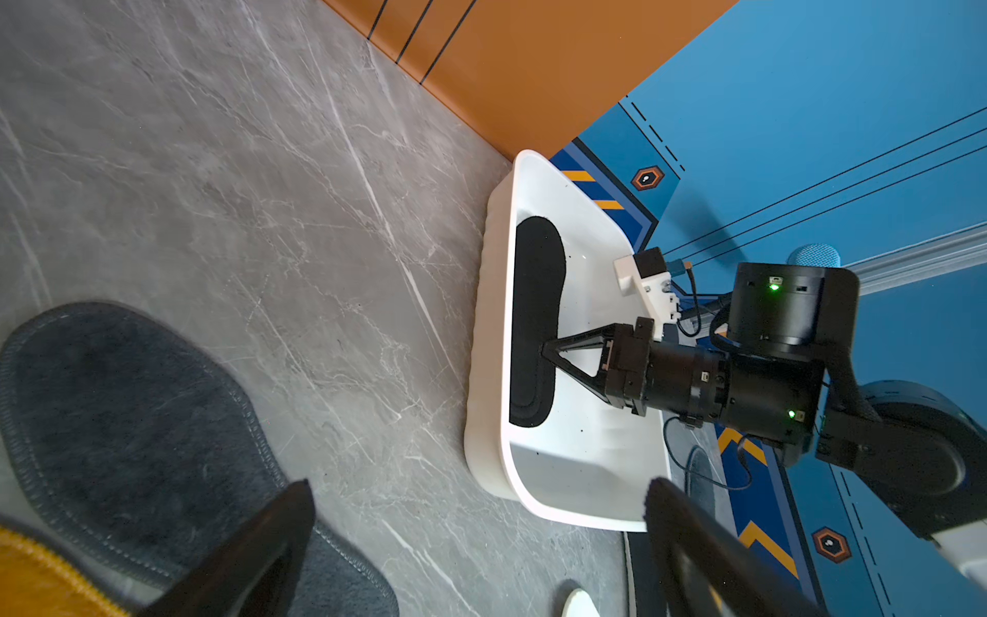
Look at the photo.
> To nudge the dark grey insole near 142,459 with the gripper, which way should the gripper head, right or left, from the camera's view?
left
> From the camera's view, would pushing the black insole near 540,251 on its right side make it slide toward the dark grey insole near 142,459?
yes
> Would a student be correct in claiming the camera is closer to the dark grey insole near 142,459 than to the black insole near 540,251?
yes
